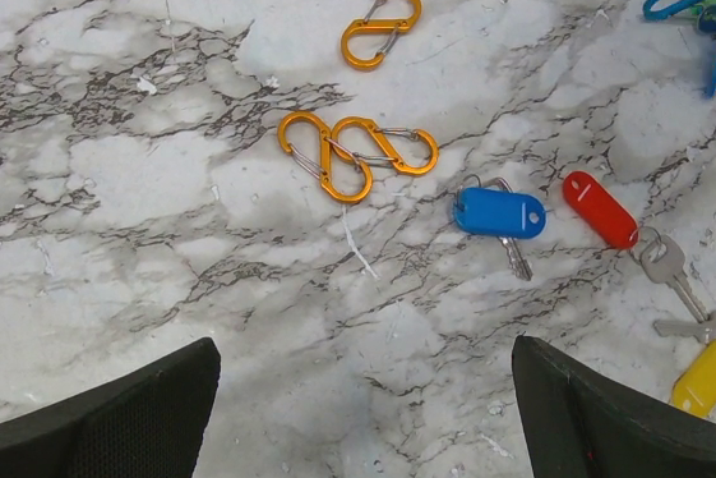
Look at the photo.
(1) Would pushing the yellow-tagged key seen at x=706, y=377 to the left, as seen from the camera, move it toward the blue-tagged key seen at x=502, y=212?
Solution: yes
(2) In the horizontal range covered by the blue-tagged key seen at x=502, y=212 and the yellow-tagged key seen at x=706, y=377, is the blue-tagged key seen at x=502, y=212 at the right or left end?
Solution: left
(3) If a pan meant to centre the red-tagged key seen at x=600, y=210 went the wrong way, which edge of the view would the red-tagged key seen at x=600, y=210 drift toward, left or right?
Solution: right
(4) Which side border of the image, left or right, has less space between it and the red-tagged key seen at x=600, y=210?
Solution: right
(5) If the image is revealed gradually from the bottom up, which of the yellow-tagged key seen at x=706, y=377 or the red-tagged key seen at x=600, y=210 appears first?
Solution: the yellow-tagged key
